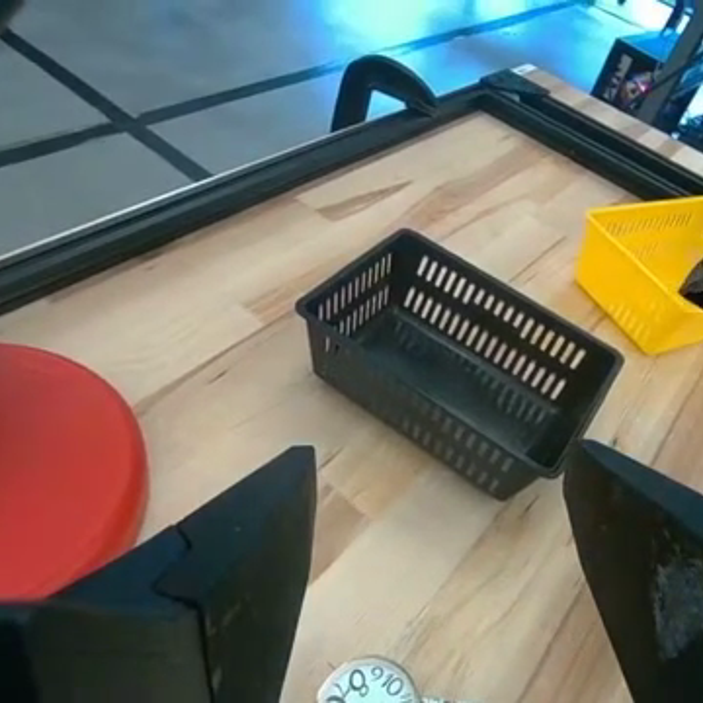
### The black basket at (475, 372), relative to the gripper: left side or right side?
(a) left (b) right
b

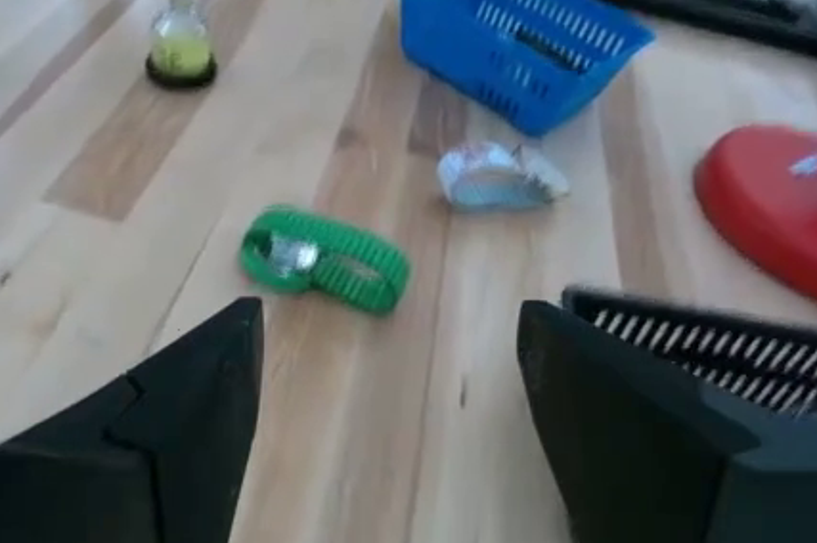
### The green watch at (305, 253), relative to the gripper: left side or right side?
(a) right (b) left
b

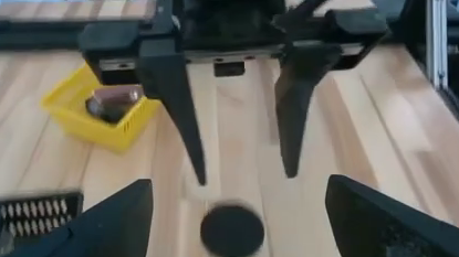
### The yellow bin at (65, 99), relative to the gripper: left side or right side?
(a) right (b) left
b

